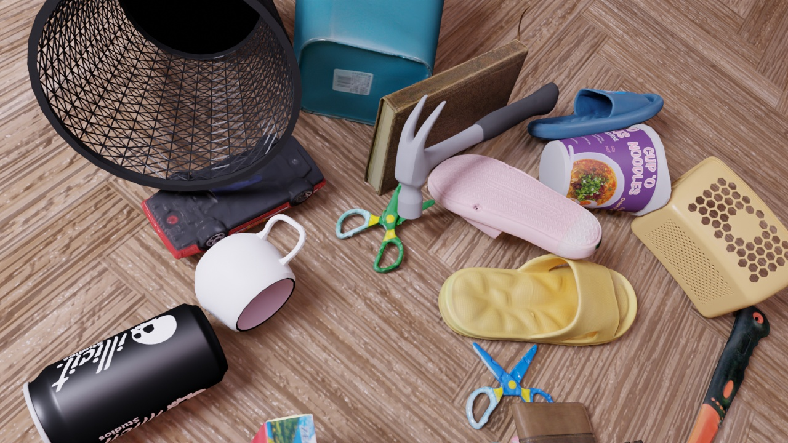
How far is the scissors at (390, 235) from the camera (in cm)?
66.4
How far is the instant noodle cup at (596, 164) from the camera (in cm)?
73.6
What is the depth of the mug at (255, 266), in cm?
55.2
